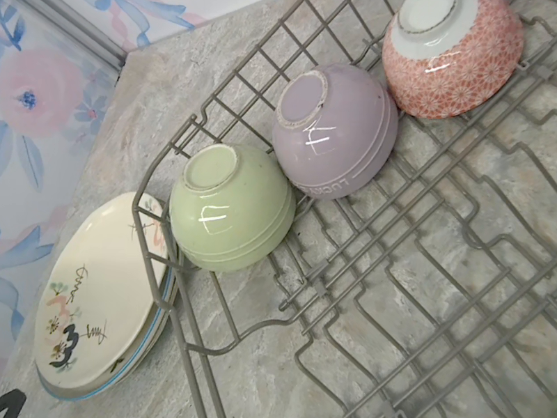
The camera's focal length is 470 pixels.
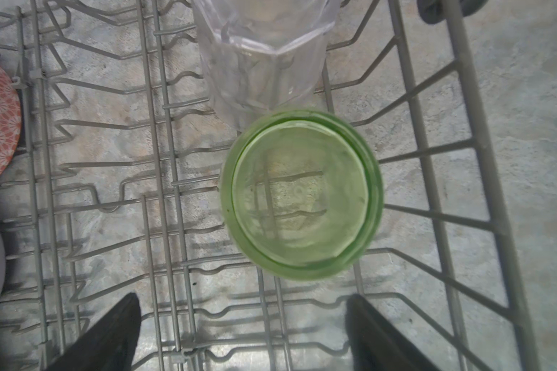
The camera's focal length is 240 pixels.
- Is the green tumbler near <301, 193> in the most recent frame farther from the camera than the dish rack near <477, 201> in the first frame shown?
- No
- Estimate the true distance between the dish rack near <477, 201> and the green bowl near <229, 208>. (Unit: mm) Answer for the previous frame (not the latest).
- Around 192 mm
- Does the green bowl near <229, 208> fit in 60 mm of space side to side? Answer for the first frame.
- No
